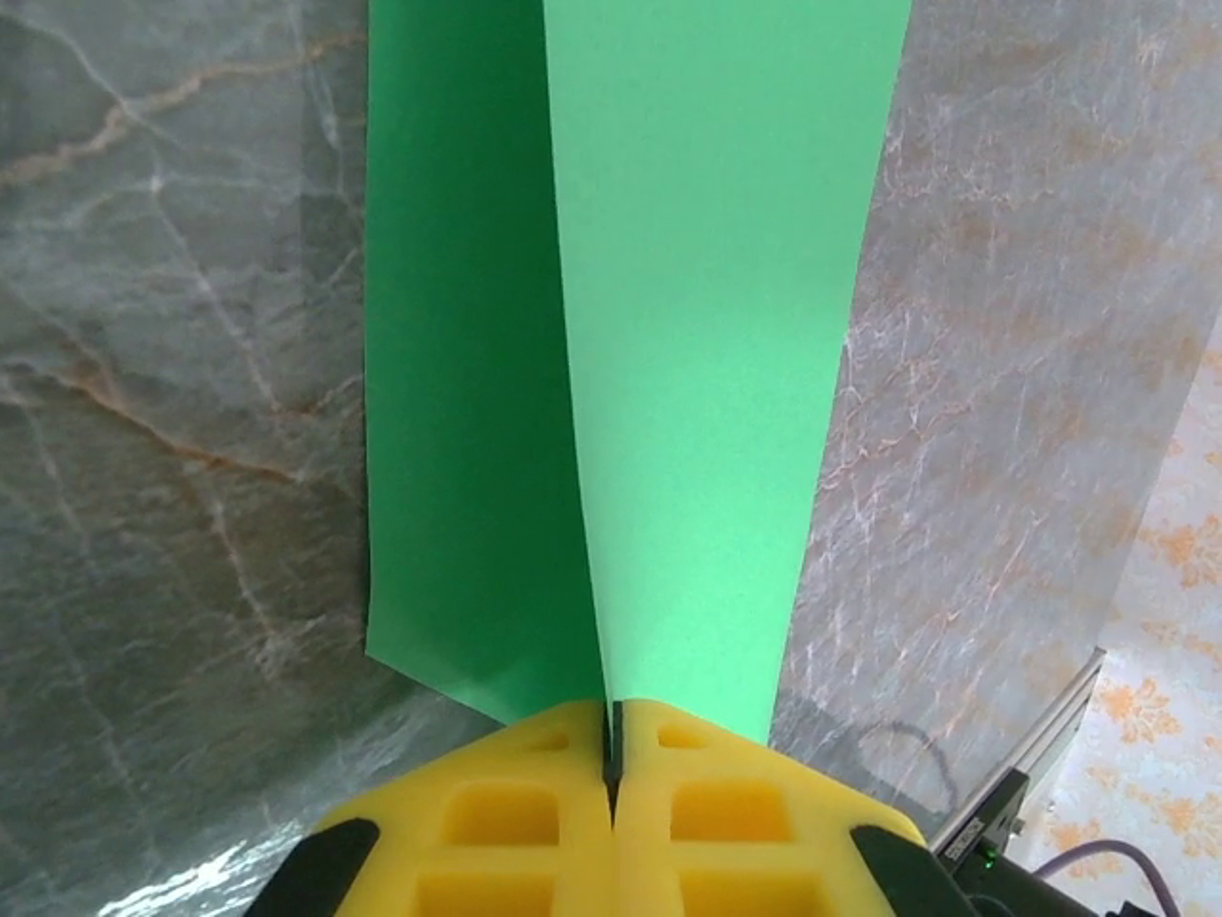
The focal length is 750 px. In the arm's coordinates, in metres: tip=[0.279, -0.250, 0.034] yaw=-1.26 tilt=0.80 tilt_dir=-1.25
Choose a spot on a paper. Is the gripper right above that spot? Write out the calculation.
Paper: pixel (718, 125)
Where the gripper would land: (514, 668)
Error right in the picture ≈ 0.044 m
Error up in the picture ≈ 0.069 m
Picture right, in the arm's axes = (cos(yaw), sin(yaw)) = (cos(-1.26), sin(-1.26)) = (0.306, -0.952)
Picture up, in the arm's axes = (-sin(yaw), cos(yaw)) = (0.952, 0.306)
Move = error right · picture right + error up · picture up = 0.044 · (0.306, -0.952) + 0.069 · (0.952, 0.306) = (0.079, -0.021) m
Goal = tip + move = (0.279, -0.250) + (0.079, -0.021) = (0.358, -0.271) m
Length of the move = √(0.079² + (-0.021)²) = 0.082 m
Lined up (within 0.02 m)? 0.082 ≥ 0.02, so no
